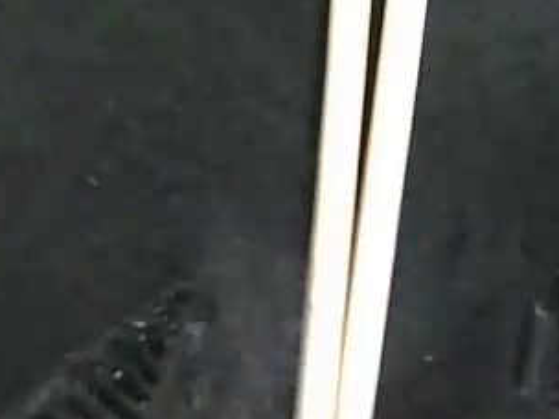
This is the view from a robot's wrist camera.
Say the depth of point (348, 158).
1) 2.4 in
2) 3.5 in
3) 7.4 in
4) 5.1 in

4

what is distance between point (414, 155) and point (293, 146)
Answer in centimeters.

1.9 cm

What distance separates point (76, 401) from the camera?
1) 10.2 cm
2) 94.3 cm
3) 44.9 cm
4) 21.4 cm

1

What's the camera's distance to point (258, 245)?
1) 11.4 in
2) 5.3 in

2

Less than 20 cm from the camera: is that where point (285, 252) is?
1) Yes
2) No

1

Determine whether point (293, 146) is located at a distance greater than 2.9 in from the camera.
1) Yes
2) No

1

